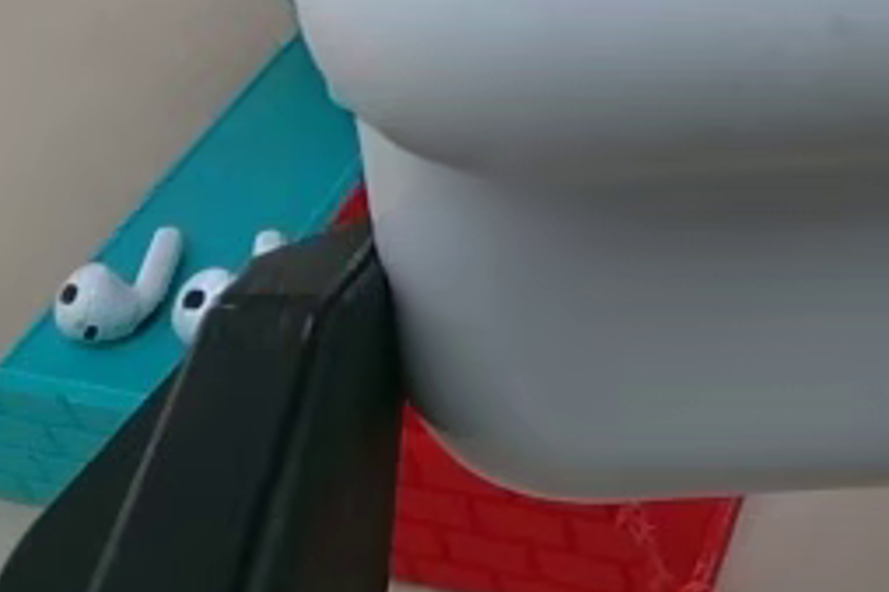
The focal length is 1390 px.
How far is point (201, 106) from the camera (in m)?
0.315
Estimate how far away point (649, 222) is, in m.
0.083
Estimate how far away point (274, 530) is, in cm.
6.5
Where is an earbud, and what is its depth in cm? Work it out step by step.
Location: (103, 306)
Endpoints: (57, 326), (176, 266)
Span in pixels = √((176 - 57)² + (326 - 266)²) = 133 px
True span ≈ 2.4 cm
Depth = focal length · true span / span in pixels = 1390 · 2.4 / 133 = 25.1 cm
